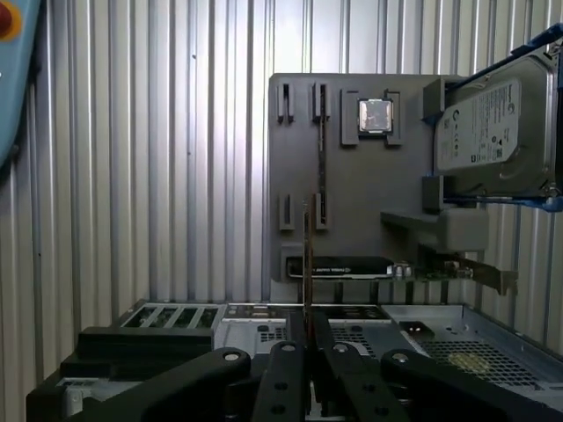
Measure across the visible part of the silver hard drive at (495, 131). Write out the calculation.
Physical size ≈ 9.7 cm
Endpoints: (494, 70), (498, 196)
Apparent size = √((498 - 494)² + (196 - 70)²) = 126 px
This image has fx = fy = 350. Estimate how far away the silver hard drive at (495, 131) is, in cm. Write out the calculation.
Depth = focal length · physical size / apparent size = 350 · 9.7 / 126 = 26.9 cm
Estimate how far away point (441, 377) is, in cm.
9.6
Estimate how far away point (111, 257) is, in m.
0.36
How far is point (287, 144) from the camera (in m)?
0.35
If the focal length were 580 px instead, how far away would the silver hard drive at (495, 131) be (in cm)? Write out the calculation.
Depth = focal length · physical size / apparent size = 580 · 9.7 / 126 = 44.7 cm
